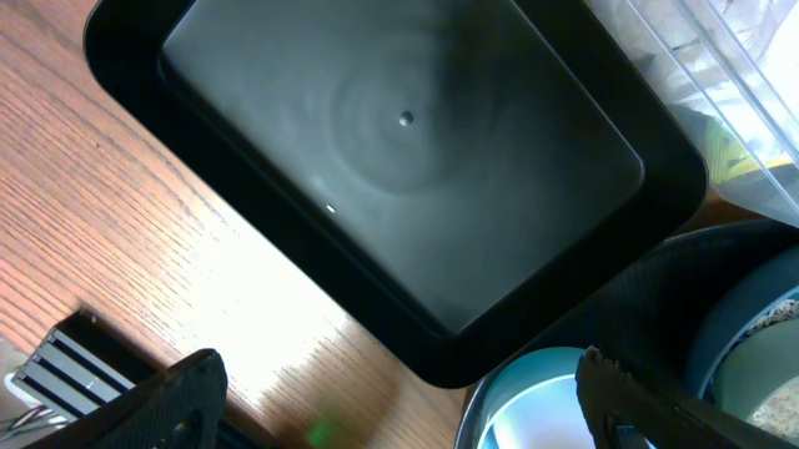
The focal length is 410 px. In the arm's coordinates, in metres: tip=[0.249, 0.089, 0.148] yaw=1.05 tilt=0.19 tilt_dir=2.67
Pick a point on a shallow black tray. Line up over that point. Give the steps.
Shallow black tray: at (458, 217)
Going straight down, the gripper lands at: (404, 211)
Offset right in the image ≈ 0.033 m
Offset up in the image ≈ -0.003 m
Image right, in the arm's axes = (cos(yaw), sin(yaw)) = (cos(1.05), sin(1.05)) = (0.498, 0.867)
Image up, in the arm's axes = (-sin(yaw), cos(yaw)) = (-0.867, 0.498)
Move = offset right × image right + offset up × image up = 0.033 × (0.498, 0.867) + (-0.003) × (-0.867, 0.498) = (0.019, 0.027) m
New position = tip + move = (0.249, 0.089) + (0.019, 0.027) = (0.268, 0.116) m
Length of the move = √(0.019² + 0.027²) = 0.033 m
Lined up before the move (within 0.02 m)? 0.033 ≥ 0.02, so no
